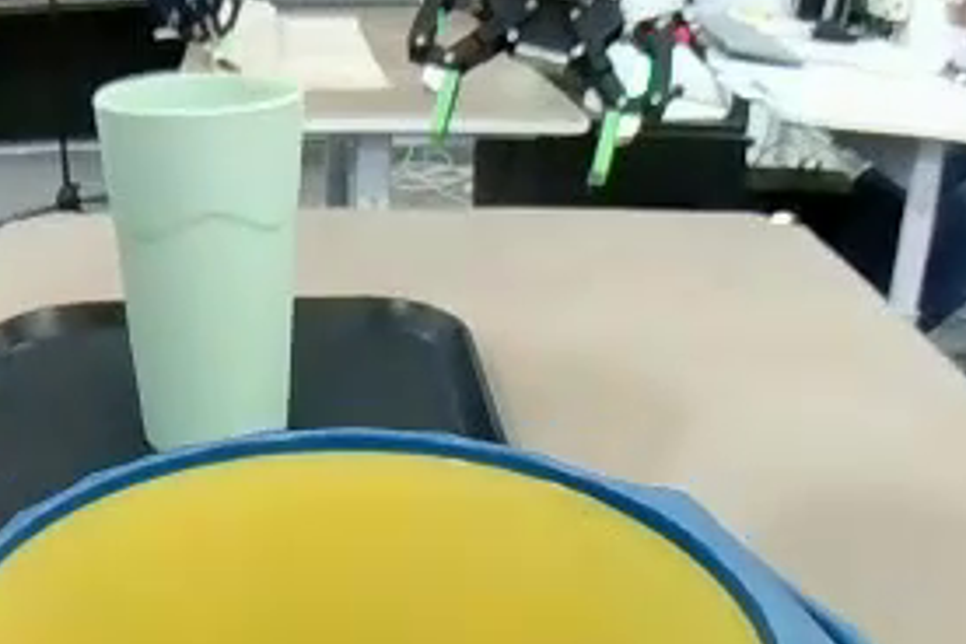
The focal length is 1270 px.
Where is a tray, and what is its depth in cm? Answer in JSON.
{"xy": [40, 414], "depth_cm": 58.4}
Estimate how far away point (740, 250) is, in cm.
84.4
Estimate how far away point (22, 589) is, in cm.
11.5
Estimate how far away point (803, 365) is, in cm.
66.2
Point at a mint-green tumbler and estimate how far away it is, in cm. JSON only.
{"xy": [201, 148], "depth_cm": 47.8}
